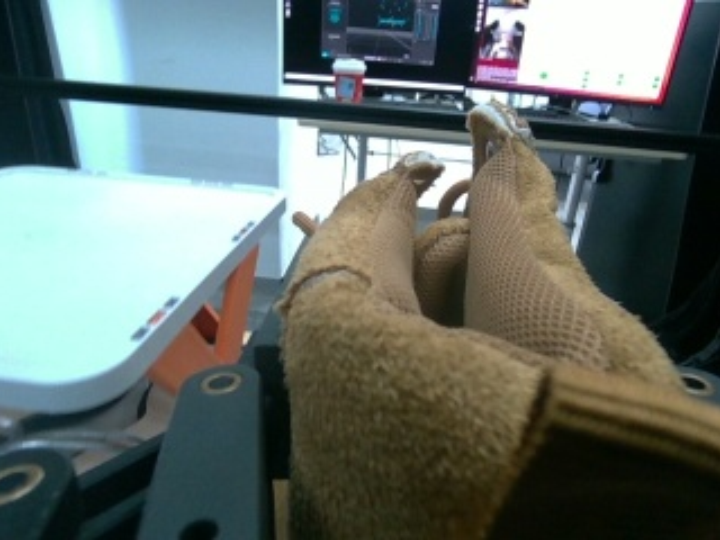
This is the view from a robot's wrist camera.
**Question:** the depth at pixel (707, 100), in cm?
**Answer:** approx. 111.7 centimetres

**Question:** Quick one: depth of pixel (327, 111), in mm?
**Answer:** approx. 1047 millimetres

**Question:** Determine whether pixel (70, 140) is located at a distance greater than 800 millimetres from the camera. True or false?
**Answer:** true

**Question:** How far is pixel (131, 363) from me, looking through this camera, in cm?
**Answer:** approx. 18.9 centimetres

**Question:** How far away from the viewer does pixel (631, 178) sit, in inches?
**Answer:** approx. 64.1 inches

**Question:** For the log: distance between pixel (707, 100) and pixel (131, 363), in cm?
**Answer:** approx. 137.5 centimetres

